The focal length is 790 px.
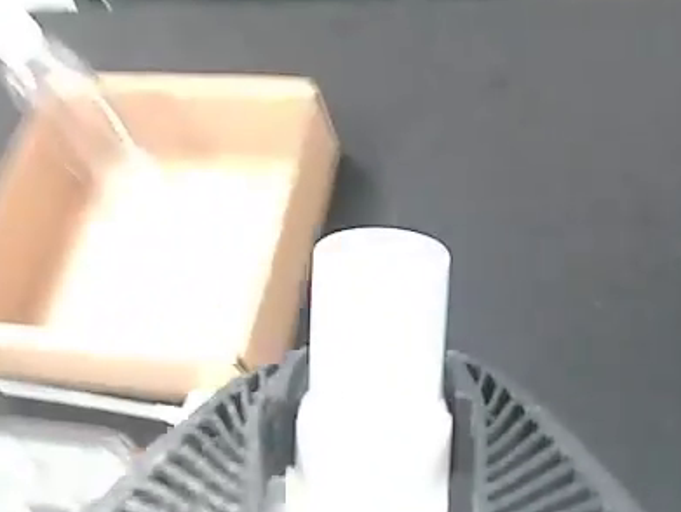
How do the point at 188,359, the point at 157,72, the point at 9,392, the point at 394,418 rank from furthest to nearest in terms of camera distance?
the point at 157,72, the point at 9,392, the point at 188,359, the point at 394,418

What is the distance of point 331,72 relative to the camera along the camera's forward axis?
17.22 inches

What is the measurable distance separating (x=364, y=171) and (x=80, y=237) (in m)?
0.15

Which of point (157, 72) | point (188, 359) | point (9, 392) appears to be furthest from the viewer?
point (157, 72)

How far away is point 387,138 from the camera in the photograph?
40.6 cm

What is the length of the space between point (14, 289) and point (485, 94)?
24.9 cm

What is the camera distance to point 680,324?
1.048 feet

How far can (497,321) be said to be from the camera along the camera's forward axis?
0.34 metres

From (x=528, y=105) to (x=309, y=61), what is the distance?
13.0 centimetres

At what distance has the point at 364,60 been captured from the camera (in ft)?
1.43

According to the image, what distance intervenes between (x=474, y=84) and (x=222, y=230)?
15.1 cm

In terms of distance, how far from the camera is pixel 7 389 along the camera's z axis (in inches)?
15.74

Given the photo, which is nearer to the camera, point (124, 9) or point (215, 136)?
point (215, 136)

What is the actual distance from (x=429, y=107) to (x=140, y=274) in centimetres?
17.0

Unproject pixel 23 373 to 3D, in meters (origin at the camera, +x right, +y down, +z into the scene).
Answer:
(-0.147, 0.055, 0.386)

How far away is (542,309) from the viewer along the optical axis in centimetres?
34.0

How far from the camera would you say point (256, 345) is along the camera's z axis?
0.33 metres

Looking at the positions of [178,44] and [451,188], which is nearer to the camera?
[451,188]

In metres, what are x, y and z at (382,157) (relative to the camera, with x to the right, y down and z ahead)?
(0.021, -0.050, 0.401)

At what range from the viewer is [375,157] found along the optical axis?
1.320ft

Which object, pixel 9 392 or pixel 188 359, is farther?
pixel 9 392

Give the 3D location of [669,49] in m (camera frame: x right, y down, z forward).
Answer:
(0.165, -0.103, 0.382)

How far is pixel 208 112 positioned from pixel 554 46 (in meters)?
0.18
